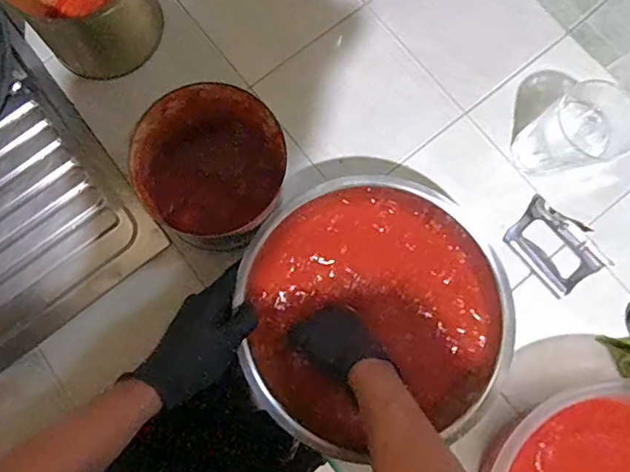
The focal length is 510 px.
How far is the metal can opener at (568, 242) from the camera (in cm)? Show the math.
Edges: (532, 197), (601, 270)
True span ≈ 12.2 cm
Span in the image = √((601 - 532)² + (270 - 197)²) = 100 px
Depth = focal length × true span / span in the image = 510 × 12.2 / 100 = 62.2 cm
